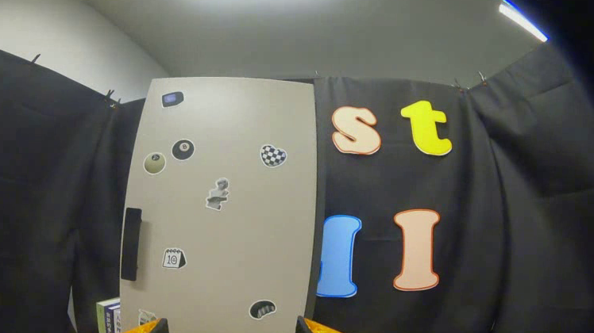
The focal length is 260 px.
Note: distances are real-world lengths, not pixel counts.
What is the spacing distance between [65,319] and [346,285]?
1.207 m

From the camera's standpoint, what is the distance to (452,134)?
0.833 meters

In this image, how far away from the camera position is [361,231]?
2.585 feet

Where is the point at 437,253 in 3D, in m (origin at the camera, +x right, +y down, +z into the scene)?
(0.479, 0.284, 0.721)

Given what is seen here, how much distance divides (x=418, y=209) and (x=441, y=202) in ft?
0.303

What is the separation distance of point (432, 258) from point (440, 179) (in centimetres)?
29.5

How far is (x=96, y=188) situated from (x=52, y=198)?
22.3 cm

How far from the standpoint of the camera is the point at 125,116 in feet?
3.519

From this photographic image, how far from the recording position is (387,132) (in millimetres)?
881

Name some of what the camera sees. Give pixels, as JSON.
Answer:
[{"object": "tall grey shoe cabinet", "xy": [224, 242]}, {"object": "dark vertical handle", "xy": [132, 243]}, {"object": "small box", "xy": [108, 318]}]

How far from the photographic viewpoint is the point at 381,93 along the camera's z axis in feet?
3.071

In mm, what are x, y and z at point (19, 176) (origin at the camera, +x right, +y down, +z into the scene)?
(-1073, -47, 593)

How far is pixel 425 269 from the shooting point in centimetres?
71.0

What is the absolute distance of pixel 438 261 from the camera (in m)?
0.711

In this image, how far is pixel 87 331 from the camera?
62.8 cm
